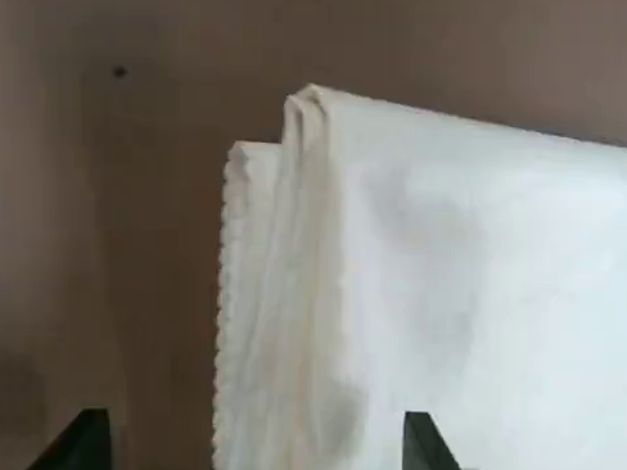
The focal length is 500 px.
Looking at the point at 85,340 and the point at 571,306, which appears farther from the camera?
the point at 571,306

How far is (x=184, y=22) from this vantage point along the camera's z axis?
0.520 feet

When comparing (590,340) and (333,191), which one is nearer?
(333,191)

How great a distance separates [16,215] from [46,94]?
36mm

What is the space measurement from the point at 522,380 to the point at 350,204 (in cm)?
11.4

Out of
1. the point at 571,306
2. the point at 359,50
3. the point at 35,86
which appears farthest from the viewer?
the point at 571,306

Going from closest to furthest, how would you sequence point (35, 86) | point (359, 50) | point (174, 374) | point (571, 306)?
point (35, 86) → point (174, 374) → point (359, 50) → point (571, 306)

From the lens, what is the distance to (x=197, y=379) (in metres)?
0.167

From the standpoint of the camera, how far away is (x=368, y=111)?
16.9 cm

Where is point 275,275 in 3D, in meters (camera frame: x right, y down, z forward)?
(-0.012, 0.013, 0.159)

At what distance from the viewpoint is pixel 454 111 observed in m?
0.208

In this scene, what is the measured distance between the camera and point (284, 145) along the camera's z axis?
0.162m

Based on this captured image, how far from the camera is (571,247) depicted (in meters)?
0.216

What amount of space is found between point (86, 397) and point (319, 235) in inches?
3.52

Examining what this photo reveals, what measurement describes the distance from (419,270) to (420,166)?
3.7 centimetres

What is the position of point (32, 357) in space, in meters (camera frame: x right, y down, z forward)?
(-0.085, 0.037, 0.143)

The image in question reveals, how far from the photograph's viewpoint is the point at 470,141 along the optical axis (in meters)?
0.189

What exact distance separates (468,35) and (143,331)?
17.1 centimetres

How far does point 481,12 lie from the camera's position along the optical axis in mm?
211

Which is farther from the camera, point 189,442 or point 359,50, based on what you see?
point 359,50

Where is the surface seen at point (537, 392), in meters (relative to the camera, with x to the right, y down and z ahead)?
(0.096, 0.068, 0.215)

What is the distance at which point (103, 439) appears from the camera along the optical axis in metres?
0.131

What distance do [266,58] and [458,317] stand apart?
0.384 ft
